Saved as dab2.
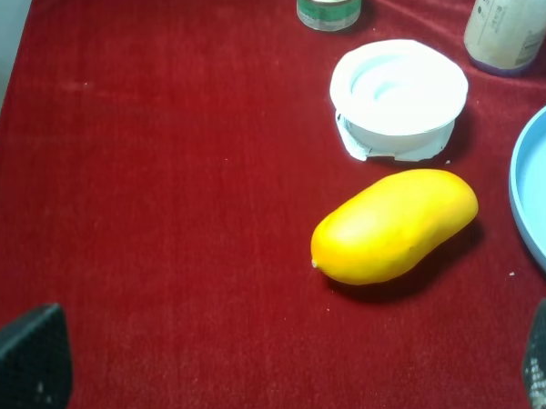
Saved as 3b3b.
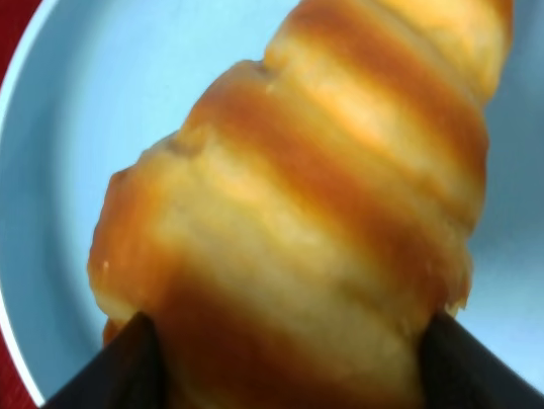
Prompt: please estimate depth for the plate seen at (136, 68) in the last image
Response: 18.5 cm.

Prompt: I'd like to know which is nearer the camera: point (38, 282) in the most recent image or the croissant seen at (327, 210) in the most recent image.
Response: The croissant seen at (327, 210) in the most recent image.

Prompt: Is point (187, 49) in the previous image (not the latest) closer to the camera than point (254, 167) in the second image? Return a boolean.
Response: False

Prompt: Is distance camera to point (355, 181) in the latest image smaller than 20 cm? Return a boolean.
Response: True

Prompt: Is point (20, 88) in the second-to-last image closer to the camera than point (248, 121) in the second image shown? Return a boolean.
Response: False

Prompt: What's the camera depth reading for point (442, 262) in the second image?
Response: 10.7 cm.

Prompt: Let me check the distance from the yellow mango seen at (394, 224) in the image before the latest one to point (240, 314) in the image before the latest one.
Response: 11.8 cm.

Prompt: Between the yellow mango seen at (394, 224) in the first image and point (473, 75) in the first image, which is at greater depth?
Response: Point (473, 75) in the first image.

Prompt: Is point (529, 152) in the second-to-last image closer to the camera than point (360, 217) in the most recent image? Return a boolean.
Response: False

